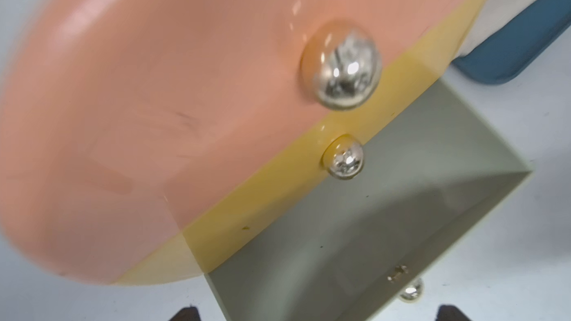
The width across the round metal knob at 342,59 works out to 1.9 cm.
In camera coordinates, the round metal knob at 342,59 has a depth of 6.3 cm.
